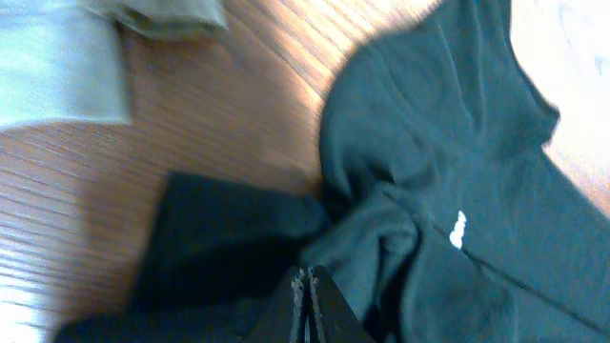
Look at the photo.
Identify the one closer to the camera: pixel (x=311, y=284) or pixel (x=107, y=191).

pixel (x=311, y=284)

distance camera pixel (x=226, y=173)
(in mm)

144

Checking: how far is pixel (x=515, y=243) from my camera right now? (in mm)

251

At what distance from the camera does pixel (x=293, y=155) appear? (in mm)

162

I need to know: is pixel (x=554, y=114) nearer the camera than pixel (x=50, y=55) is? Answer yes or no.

no

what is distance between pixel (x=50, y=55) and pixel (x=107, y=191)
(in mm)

51

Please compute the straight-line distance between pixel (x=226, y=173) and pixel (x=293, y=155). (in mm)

36

